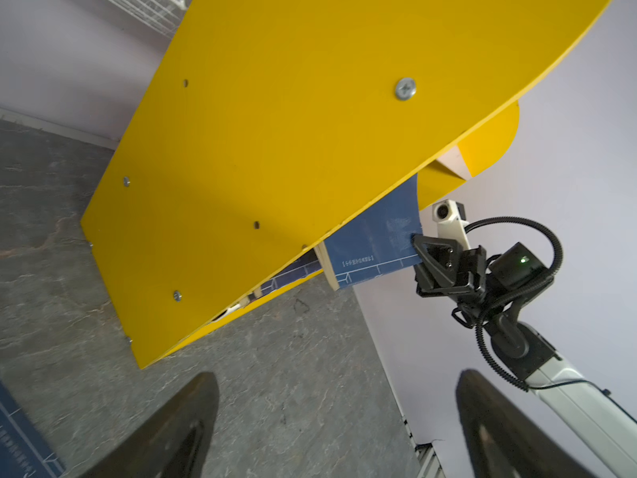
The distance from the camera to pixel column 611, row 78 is 51 cm.
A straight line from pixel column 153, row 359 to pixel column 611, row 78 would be 93 cm long.
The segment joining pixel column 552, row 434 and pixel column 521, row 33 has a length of 80 cm.
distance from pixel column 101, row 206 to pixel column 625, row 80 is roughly 93 cm
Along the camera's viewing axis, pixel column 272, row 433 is 42 cm out.
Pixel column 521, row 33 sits 11 cm from the camera.
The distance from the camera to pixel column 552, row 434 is 57 cm.
